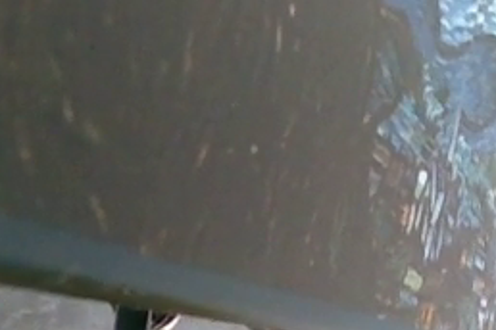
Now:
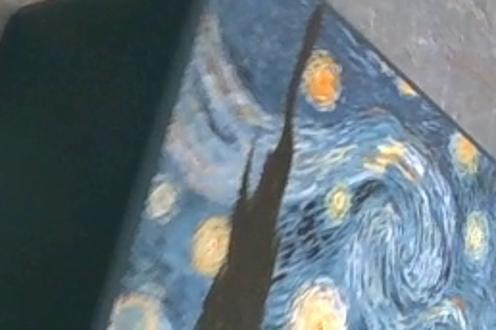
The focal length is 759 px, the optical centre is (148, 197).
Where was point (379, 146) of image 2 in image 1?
out of view
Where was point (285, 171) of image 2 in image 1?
out of view
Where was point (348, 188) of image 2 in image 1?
out of view
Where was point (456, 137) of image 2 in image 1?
out of view
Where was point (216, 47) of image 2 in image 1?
out of view
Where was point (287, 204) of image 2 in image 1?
out of view
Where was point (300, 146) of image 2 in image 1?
out of view
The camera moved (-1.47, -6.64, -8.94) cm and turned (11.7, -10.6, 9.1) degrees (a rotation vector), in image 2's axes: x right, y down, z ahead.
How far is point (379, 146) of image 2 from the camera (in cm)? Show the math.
In image 1: out of view, so can't triangulate
Depth: about 17.8 cm
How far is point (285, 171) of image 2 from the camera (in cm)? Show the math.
In image 1: out of view, so can't triangulate
Depth: about 15.5 cm
